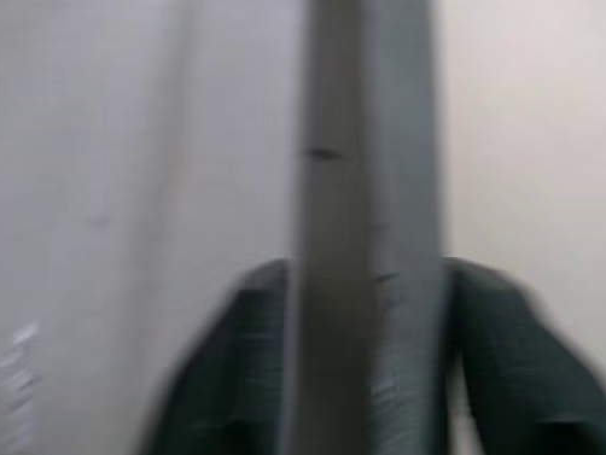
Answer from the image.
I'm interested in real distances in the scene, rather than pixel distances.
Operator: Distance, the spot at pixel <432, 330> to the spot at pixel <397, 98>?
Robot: 1.9 inches.
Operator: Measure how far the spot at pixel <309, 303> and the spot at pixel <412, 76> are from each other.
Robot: 2.1 inches.
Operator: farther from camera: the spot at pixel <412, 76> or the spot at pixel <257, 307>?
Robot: The spot at pixel <412, 76>.
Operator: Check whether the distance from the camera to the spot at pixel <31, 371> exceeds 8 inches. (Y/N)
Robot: N.
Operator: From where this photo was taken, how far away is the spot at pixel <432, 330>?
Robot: 3.1 inches.
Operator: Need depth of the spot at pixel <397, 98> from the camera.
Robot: 3.8 inches.
